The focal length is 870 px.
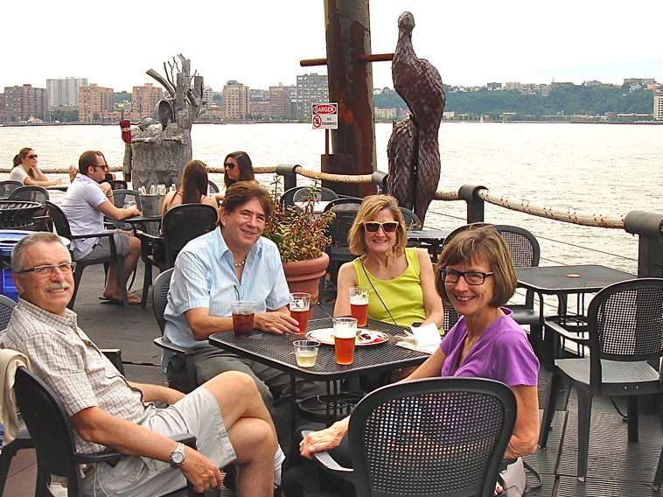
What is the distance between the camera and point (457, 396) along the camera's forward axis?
215 centimetres

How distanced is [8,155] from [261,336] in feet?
149

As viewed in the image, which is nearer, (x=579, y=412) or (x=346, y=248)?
(x=579, y=412)

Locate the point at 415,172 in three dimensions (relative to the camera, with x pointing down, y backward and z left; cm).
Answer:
(-68, -778, -76)

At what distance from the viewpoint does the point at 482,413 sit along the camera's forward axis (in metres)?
2.19

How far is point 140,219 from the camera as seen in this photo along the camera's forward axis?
284 inches

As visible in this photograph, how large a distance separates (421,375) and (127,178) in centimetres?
1214

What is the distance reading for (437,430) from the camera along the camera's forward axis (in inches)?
85.4

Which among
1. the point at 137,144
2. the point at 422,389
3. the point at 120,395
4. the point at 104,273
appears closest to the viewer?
the point at 422,389

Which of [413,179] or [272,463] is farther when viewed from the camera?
[413,179]

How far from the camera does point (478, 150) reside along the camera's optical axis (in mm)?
74464

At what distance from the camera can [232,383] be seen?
285 centimetres

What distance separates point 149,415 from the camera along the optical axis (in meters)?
2.75

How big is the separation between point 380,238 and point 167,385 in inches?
61.9

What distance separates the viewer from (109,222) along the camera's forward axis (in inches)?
322

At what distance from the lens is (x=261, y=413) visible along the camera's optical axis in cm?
294

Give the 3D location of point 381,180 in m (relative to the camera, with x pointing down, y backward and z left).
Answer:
(-0.67, -8.63, -0.50)

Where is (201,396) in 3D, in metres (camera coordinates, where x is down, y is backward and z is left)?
(0.48, -2.81, 0.42)

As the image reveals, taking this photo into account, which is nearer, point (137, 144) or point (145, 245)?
point (145, 245)

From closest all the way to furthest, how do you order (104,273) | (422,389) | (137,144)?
(422,389)
(104,273)
(137,144)

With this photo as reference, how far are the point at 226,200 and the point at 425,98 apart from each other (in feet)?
14.0

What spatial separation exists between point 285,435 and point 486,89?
107ft

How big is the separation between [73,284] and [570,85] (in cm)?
3910
